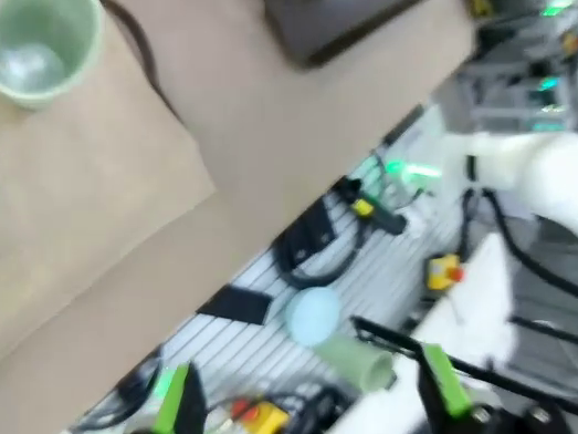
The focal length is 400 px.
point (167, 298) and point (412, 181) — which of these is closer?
point (167, 298)

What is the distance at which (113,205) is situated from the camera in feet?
1.368

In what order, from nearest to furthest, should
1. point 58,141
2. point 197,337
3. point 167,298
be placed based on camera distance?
point 58,141 → point 167,298 → point 197,337

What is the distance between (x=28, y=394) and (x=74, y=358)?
79mm

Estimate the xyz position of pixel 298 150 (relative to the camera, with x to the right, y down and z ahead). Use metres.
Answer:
(0.015, -0.101, 0.600)

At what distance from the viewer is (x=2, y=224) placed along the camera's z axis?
32.7cm

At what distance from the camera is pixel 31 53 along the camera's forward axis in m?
0.310

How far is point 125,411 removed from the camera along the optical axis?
536mm

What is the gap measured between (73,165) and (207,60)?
0.209 m

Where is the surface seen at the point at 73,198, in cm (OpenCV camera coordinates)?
(-22.6, -1.9, 37.9)

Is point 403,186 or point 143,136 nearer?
point 143,136

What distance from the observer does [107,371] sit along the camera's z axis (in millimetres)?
442

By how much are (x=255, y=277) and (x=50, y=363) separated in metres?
0.400

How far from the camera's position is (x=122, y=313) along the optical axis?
448 mm

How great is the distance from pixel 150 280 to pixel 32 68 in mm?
282

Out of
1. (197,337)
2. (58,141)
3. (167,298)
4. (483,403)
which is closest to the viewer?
(483,403)

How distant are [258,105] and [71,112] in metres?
0.256

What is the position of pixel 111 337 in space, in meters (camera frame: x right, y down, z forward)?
(-0.216, 0.146, 0.441)

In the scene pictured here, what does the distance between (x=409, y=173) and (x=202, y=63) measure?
53.6cm

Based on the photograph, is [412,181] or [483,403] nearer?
[483,403]

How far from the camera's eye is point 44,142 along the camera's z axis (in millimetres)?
345

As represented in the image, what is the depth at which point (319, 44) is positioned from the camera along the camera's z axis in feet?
1.888

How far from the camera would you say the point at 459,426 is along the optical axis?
3.44 inches
